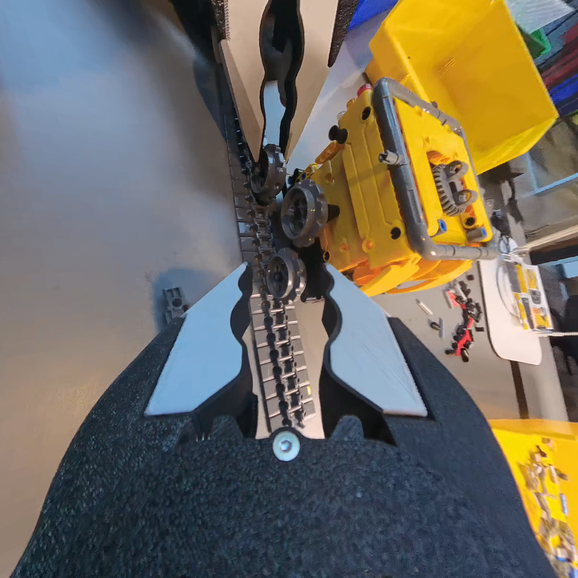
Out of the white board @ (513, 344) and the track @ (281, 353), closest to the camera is the track.
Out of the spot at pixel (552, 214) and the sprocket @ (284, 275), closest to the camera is the sprocket @ (284, 275).
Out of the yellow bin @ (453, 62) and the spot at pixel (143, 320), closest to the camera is the spot at pixel (143, 320).
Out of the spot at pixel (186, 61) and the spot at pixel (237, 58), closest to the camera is the spot at pixel (237, 58).
